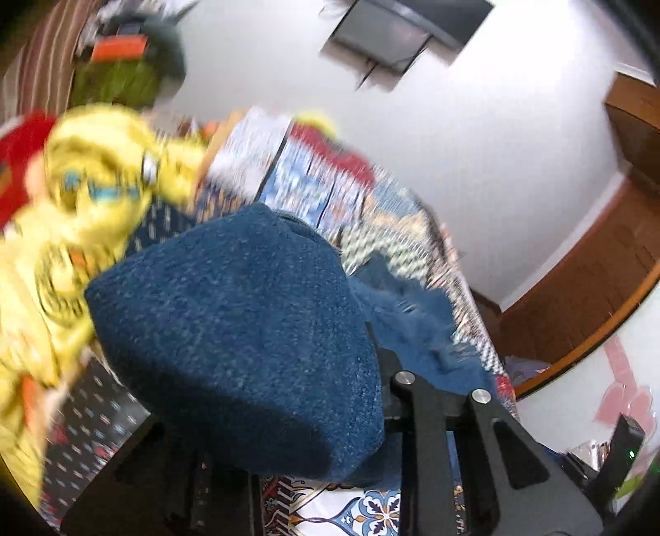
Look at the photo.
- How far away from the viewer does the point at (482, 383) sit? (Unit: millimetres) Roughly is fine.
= 337
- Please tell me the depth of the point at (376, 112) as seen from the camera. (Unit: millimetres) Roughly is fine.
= 1079
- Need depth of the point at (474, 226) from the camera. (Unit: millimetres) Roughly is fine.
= 1475
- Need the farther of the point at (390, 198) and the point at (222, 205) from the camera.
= point at (390, 198)
